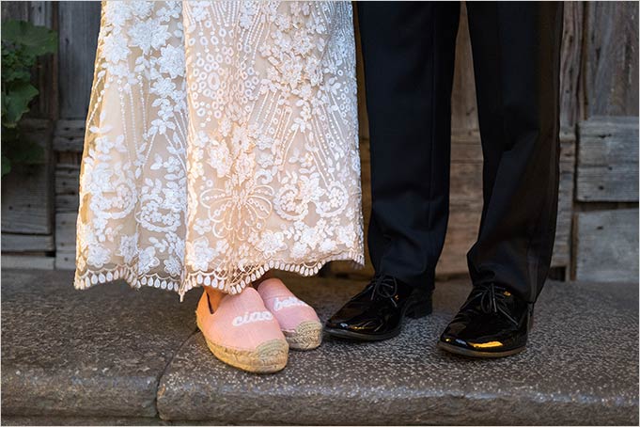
Input: Estimate the distance between the camera and the black patent leather shoe at pixel x=379, y=310.
Output: I'd say 2.00 m.
Input: depth check: the pink espadrille shoe at pixel x=243, y=332 beyond the shoe sole at pixel x=408, y=312? Reply YES or NO.
Output: NO
Input: Range to the point at x=330, y=132?
Output: 1.98 m.
Input: Quick one: depth of the lace wedding dress hem at pixel x=203, y=276?
Output: It's about 1.83 m away.
Input: Looking at this photo, what's the depth of the point at x=134, y=230?
Output: I'd estimate 1.92 m.
